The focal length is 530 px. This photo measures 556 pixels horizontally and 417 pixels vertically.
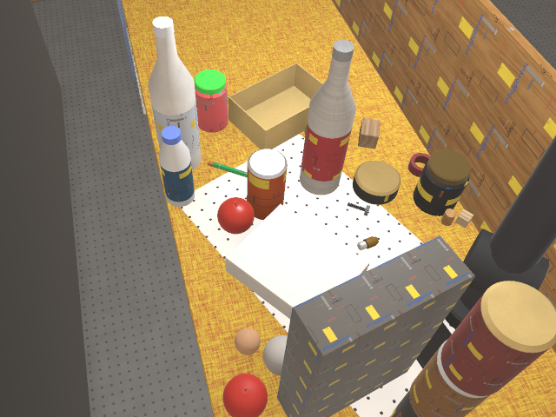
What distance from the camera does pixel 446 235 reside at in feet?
3.095

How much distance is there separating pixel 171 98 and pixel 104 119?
1.319 metres

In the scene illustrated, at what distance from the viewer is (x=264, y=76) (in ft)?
3.871

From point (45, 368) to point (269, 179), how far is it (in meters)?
0.628

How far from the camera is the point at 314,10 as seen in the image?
4.405ft

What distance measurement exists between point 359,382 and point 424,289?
191mm

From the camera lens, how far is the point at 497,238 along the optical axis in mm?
725

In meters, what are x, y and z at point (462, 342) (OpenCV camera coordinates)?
(0.170, 0.124, 0.490)

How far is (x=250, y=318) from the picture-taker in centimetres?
82.7

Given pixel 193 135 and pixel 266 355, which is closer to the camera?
pixel 266 355

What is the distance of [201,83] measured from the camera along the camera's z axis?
0.979 m

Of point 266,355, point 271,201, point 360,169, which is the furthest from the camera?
point 360,169

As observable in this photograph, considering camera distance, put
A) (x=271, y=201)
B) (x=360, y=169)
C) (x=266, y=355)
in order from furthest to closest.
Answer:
(x=360, y=169) → (x=271, y=201) → (x=266, y=355)

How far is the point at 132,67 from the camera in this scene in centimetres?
214.6

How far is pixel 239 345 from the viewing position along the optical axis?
30.21 inches

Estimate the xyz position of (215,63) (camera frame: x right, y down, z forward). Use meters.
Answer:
(-0.144, -0.330, 1.197)

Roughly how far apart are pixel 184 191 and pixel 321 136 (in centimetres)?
25.7

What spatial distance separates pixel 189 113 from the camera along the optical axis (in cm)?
89.3

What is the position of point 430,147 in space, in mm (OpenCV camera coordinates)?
(409, -165, 1423)

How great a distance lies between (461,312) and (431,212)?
8.20 inches

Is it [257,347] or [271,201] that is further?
[271,201]

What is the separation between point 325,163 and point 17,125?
2.623 ft
